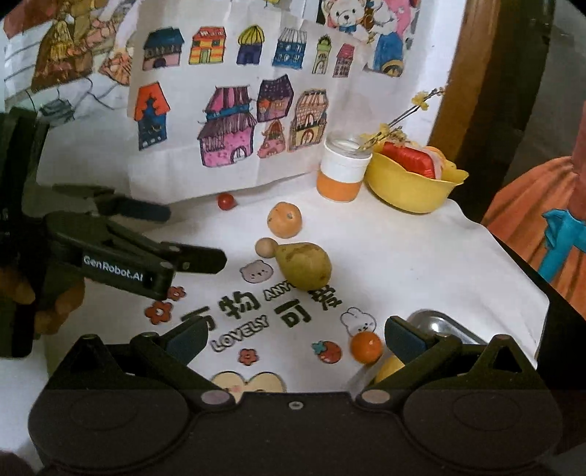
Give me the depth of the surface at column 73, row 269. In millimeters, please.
Depth: 108 mm.
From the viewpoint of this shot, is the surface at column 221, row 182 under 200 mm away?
No
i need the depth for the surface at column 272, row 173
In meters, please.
0.408 m from the camera.
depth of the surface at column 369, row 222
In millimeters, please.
443 mm, roughly.
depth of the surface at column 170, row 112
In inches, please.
Estimated at 10.4 in.
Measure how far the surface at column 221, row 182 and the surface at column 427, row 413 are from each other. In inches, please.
About 14.4 in.
